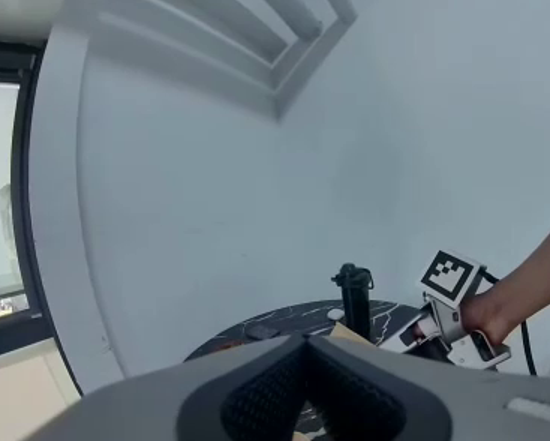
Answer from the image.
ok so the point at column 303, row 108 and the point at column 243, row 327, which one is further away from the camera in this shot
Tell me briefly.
I'd go with the point at column 303, row 108.
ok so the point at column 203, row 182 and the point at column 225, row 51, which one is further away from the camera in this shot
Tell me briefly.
I'd go with the point at column 225, row 51.
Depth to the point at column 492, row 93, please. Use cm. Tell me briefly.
58.7cm.
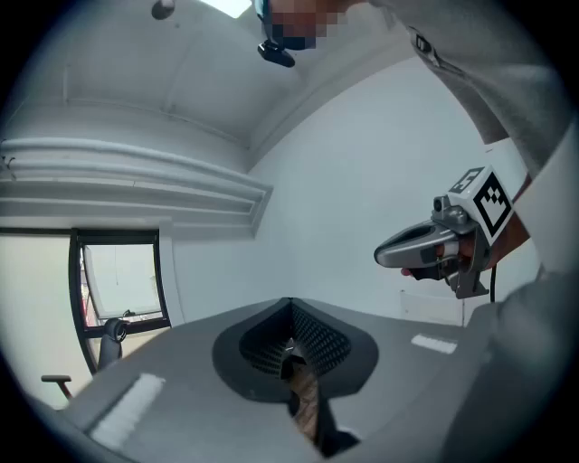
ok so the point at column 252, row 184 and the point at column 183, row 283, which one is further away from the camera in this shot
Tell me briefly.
I'd go with the point at column 252, row 184.
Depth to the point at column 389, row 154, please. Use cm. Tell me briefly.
76.1cm.
